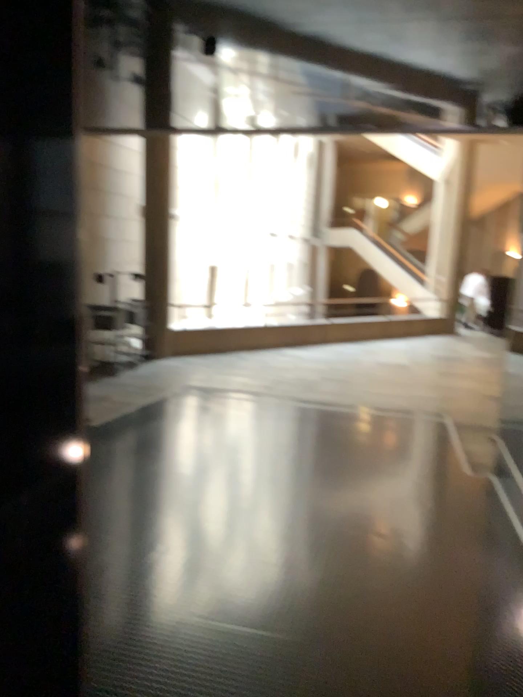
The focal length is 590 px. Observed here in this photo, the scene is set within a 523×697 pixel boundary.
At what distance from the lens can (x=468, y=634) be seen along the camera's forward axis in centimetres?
265

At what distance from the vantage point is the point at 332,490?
4.35 meters

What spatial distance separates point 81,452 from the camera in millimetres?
1167

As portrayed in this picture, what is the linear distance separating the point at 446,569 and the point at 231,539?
1.23 meters

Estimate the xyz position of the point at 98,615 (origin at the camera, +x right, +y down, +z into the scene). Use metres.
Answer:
(-0.71, 1.16, 2.54)

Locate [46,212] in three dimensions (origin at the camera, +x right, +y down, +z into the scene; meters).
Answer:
(-0.38, -0.23, 1.03)

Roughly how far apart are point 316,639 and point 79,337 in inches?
77.9

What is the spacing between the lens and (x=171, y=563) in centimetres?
310

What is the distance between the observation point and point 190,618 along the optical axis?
2.62m

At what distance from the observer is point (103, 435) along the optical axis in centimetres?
123

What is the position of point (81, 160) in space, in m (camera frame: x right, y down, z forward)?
(-0.34, -0.35, 1.10)

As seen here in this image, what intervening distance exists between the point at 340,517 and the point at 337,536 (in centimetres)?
29

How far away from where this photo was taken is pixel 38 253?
1025mm

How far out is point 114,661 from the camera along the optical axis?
2281 millimetres

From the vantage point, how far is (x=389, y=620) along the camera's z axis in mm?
2707
